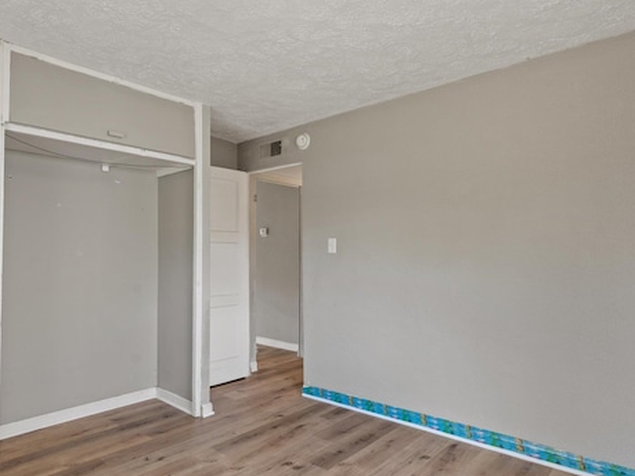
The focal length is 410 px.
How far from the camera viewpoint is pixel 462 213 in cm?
306

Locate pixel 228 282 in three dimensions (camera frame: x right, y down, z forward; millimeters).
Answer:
(-923, 468, 4092)

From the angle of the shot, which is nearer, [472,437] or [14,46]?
[14,46]

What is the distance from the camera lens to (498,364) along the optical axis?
112 inches

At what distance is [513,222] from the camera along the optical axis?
2.85 m

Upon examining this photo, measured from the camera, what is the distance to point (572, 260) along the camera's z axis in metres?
2.63

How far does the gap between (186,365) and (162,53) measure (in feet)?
7.84

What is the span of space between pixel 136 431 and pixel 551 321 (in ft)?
9.70

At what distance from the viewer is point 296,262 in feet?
18.9

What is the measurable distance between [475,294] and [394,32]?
1.78m

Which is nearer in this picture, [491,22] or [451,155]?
[491,22]

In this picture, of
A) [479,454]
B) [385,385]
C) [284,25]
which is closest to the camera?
[284,25]

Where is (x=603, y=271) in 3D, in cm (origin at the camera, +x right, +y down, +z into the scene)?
(166, 21, 254)

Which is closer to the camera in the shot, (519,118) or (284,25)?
(284,25)

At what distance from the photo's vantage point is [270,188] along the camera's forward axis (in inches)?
237

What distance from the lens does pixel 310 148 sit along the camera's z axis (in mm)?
3902

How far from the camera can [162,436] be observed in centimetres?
278

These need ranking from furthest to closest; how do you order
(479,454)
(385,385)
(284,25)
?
(385,385), (479,454), (284,25)

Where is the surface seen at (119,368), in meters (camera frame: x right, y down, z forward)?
(-1.73, 1.14, 3.34)

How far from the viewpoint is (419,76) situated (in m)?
3.01

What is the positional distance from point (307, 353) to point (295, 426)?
825 mm

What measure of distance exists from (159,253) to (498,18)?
305cm

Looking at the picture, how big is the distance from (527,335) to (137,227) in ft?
10.4
